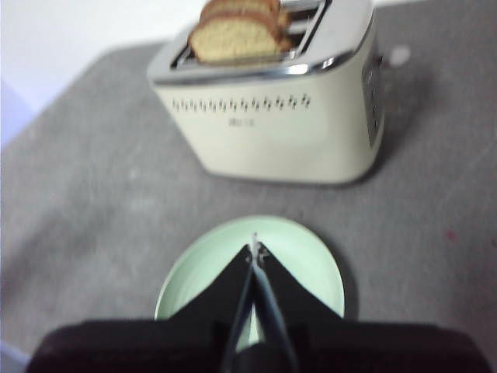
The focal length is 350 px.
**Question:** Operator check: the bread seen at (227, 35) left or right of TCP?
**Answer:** Left.

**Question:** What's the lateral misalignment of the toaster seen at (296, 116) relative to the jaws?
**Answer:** Probably 42 millimetres to the right.

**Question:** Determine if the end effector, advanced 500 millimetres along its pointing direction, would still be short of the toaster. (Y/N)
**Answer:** N

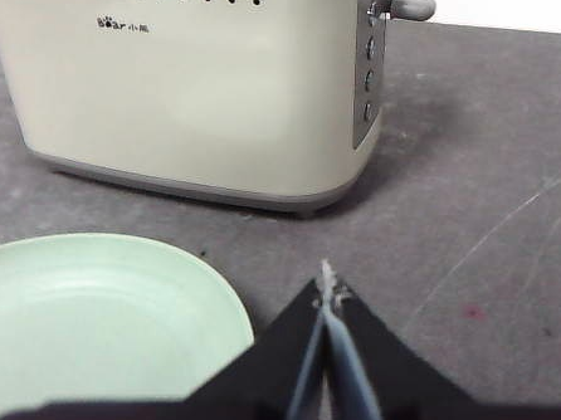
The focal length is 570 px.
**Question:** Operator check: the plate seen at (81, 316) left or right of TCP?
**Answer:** Left.

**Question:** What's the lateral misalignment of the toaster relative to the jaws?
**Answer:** Probably 73 millimetres to the left.

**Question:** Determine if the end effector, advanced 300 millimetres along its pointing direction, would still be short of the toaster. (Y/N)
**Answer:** N

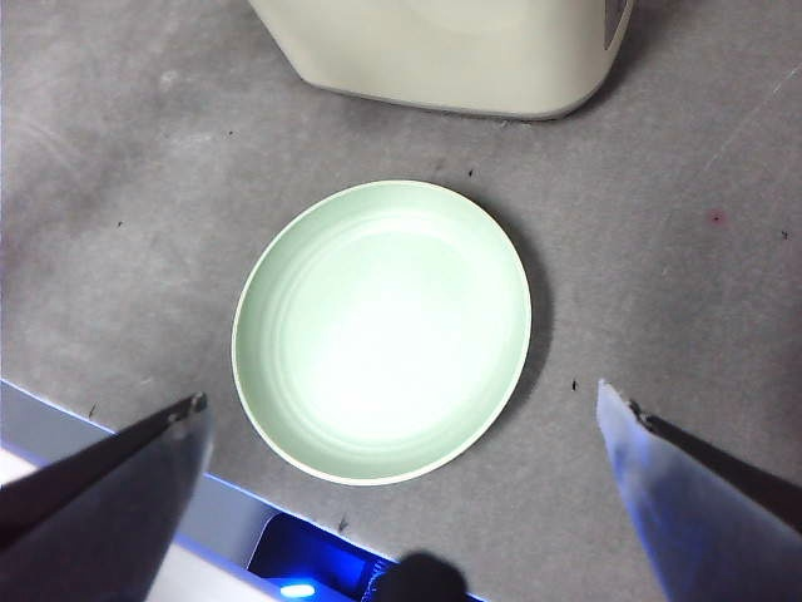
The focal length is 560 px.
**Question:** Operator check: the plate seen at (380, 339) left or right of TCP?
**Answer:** Left.

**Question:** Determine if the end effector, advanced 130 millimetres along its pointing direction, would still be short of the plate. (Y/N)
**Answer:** Y

